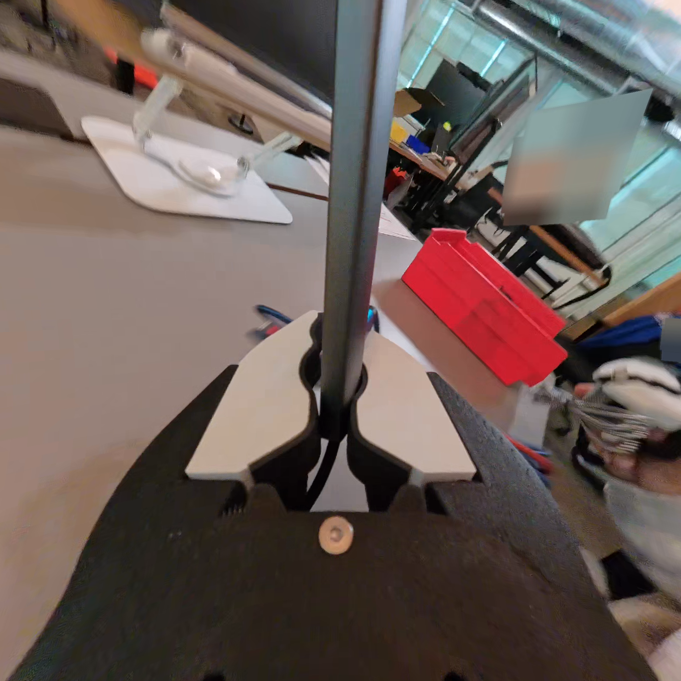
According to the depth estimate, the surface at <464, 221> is three hundred thirty-two centimetres from the camera.
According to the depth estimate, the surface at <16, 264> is twenty centimetres from the camera.
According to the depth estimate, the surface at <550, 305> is four hundred sixty centimetres from the camera.
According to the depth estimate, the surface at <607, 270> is one hundred forty-three centimetres from the camera.
